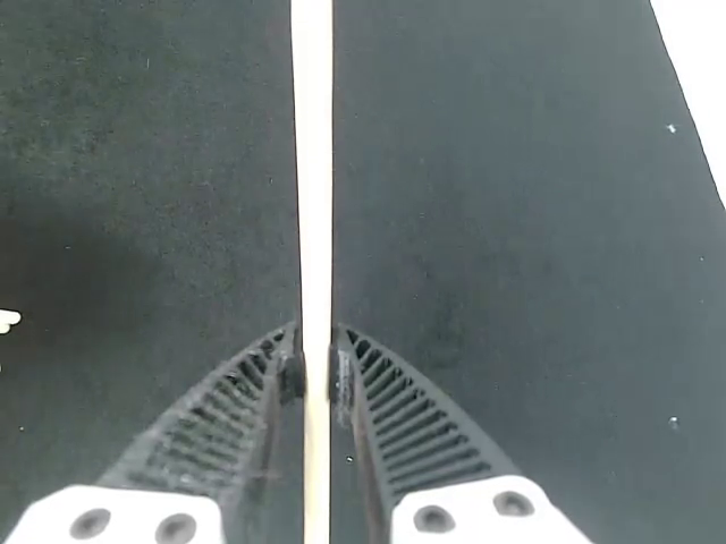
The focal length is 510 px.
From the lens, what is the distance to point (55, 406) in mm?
238

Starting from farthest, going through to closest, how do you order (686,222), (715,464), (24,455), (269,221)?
(686,222) > (715,464) > (269,221) > (24,455)

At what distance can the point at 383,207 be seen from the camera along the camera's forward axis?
31.9cm

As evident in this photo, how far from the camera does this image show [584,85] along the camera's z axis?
1.319 ft

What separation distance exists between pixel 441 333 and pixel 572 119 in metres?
0.204

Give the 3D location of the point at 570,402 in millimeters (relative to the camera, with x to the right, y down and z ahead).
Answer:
(130, 84, 315)

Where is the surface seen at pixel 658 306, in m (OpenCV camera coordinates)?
(0.209, 0.028, 0.357)

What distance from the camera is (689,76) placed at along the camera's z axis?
1.448 feet

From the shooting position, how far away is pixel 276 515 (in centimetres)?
25.1

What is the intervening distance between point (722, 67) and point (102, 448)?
55.8cm

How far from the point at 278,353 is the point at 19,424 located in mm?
180

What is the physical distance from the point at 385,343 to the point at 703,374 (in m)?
0.231

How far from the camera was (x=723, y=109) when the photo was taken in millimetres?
440

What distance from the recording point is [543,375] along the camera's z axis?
316mm

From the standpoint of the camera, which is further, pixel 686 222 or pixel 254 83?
pixel 686 222

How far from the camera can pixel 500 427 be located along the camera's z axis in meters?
0.298

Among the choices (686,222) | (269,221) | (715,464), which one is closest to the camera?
(269,221)

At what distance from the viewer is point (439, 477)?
0.086 m

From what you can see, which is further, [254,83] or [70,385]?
[254,83]

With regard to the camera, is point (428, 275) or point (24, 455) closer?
point (24, 455)

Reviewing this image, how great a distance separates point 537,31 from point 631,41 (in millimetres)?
94

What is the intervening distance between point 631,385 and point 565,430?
0.060m

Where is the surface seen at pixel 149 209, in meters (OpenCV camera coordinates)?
(-0.112, -0.031, 0.278)
